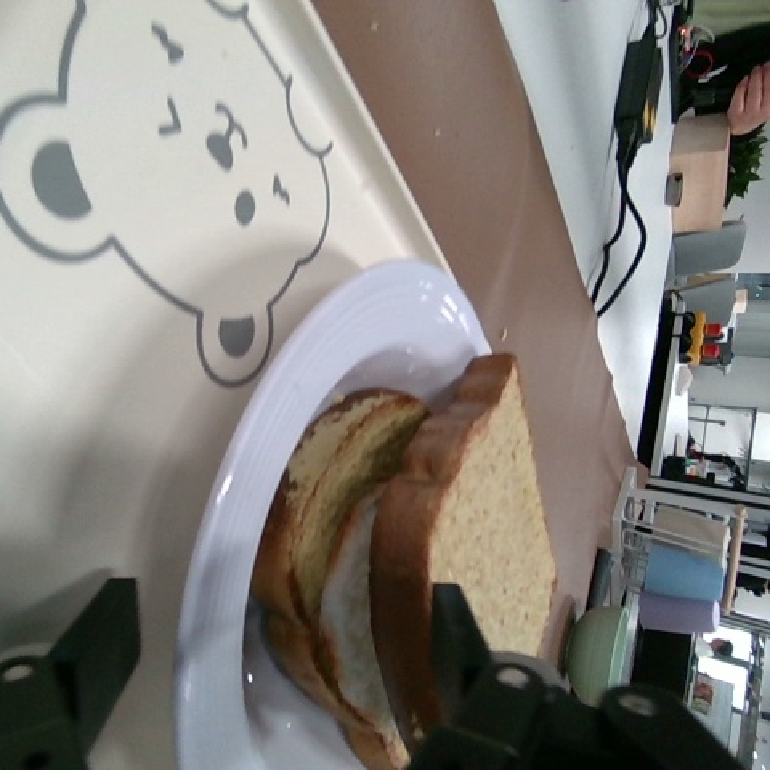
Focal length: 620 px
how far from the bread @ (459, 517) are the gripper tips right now About 62 mm.
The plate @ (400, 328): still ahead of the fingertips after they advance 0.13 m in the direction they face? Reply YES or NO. NO
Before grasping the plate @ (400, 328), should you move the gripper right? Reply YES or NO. YES
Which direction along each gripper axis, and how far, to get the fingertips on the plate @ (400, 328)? Right by 37 mm; up by 80 mm; forward by 61 mm.
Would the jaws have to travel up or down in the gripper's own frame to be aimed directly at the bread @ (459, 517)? Up.
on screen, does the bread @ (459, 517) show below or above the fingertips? Above.
